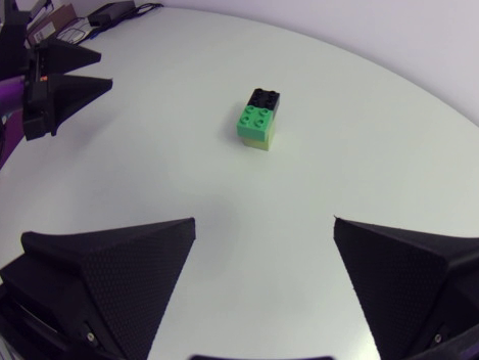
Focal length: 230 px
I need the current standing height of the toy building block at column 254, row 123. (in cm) It stands 5.8 centimetres high.
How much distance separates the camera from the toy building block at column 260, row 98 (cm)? Maybe 26.5 centimetres.
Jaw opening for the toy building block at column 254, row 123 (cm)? Something like 3.3 centimetres.
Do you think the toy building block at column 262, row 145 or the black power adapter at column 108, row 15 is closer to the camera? The toy building block, I think.
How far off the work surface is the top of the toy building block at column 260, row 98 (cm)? Its top is 5.9 centimetres up.
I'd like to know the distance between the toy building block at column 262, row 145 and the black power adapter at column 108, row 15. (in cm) About 78.5 centimetres.
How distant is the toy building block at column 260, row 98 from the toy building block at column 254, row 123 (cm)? roughly 3.8 centimetres
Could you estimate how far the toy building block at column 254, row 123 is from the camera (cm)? 24.7 centimetres.
